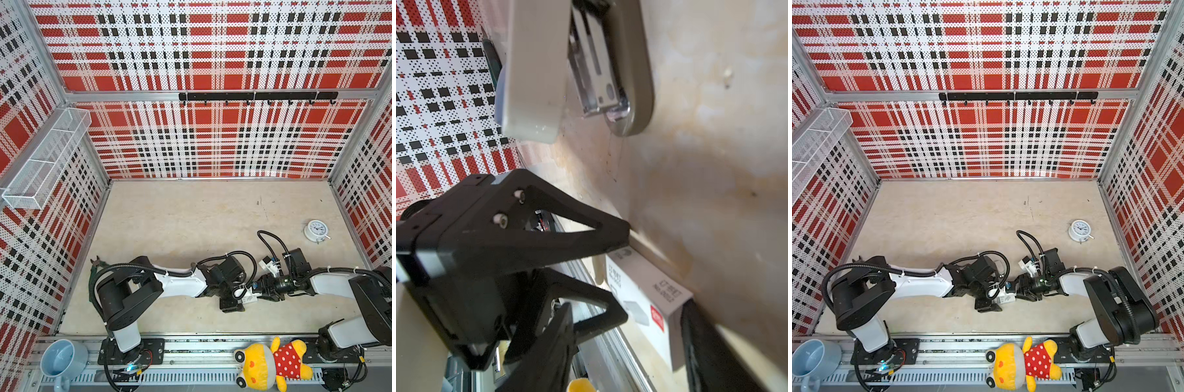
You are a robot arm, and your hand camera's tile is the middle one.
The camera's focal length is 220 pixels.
The fingertips would come level with the stapler @ (595, 74) after a forward move of 2.2 cm.
From the wrist cam's viewpoint, getting the tool on the stapler @ (595, 74) means going up.
The horizontal offset in the image from the tool tip to the stapler @ (595, 74) is 0.9 cm to the left.
